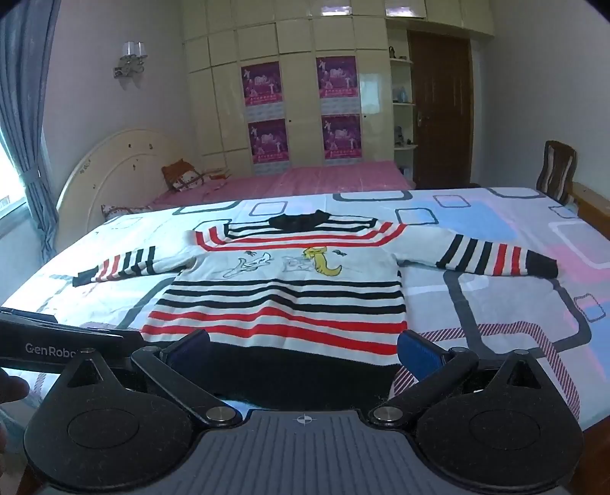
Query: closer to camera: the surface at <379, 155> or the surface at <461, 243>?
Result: the surface at <461, 243>
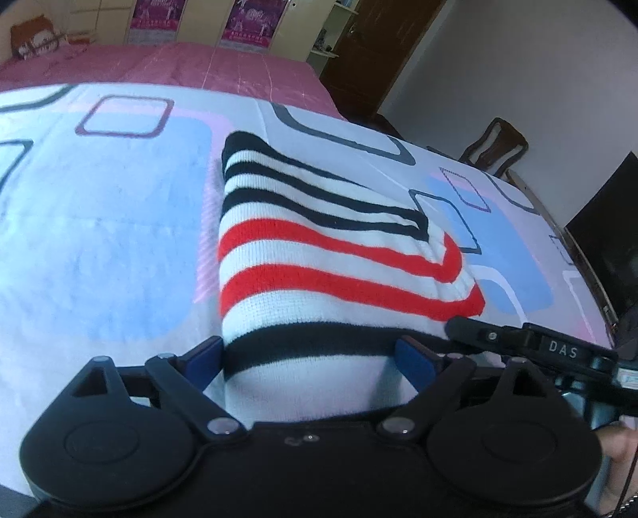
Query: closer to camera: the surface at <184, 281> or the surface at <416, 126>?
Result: the surface at <184, 281>
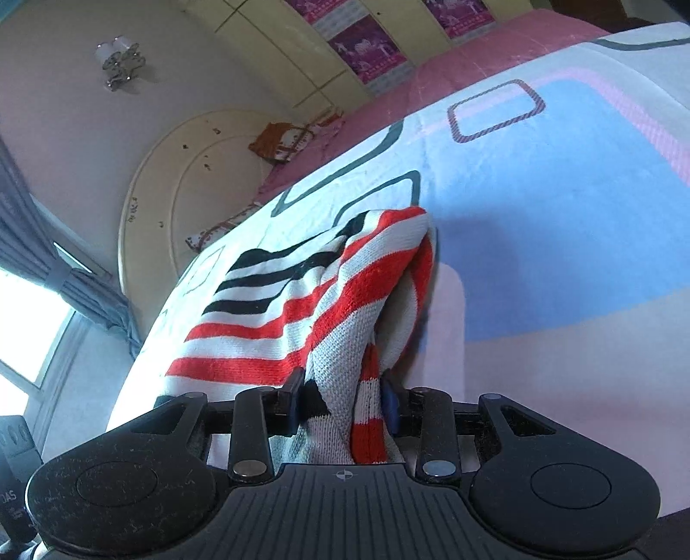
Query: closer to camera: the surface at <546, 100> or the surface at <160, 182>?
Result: the surface at <546, 100>
